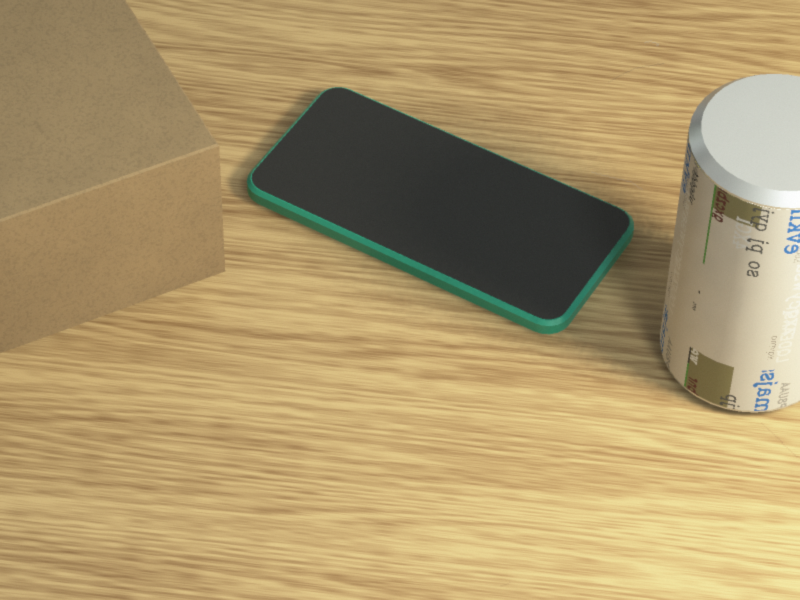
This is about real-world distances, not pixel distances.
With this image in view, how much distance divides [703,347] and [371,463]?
131 millimetres

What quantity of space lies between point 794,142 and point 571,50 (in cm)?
22.0

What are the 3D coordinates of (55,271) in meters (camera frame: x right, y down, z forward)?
(-0.130, -0.011, 1.024)

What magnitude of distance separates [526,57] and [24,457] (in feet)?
0.953

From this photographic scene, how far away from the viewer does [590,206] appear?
108.8 cm

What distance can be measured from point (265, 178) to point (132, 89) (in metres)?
0.082

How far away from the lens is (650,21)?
1170mm

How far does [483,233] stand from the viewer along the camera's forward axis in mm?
1077

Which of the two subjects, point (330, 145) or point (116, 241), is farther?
point (330, 145)

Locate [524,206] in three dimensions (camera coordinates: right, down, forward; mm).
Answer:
(50, -37, 1087)

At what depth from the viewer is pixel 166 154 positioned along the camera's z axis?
3.324ft

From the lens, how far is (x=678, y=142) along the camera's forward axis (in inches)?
44.22

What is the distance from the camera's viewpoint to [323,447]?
101.6 cm

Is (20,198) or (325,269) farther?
(325,269)

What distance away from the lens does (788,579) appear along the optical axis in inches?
38.60

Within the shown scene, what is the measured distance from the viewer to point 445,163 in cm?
110.2

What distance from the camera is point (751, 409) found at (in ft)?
3.360

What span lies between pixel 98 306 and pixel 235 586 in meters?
0.138

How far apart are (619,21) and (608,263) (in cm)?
14.6

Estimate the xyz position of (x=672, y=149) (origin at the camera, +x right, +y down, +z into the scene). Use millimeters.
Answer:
(113, -62, 1120)

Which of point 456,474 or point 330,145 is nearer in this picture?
point 456,474
